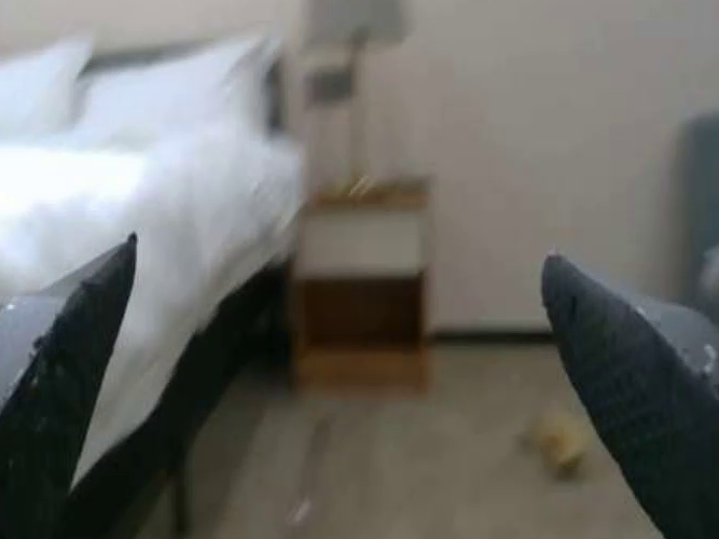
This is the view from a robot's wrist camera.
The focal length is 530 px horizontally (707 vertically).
Prompt: From where this photo was taken, how far away is the spot at pixel [291, 7]? I need it in feet. Answer in JSON.
Response: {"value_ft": 6.0}

Prompt: Say the depth of the spot at pixel [596, 163]. I need it in feet. Answer in JSON.
Response: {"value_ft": 6.0}

Prompt: How far from the camera would you say the spot at pixel [716, 509] is? I need it in feet. Answer in JSON.
Response: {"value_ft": 0.3}

Prompt: The spot at pixel [133, 3] is how far from the spot at pixel [494, 39]? I need it in feet. Answer in JSON.
Response: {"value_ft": 4.3}

Prompt: Which is closer to where the photo was taken from, the spot at pixel [347, 382] or the spot at pixel [133, 3]? Answer in JSON.
Response: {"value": "spot at pixel [347, 382]"}

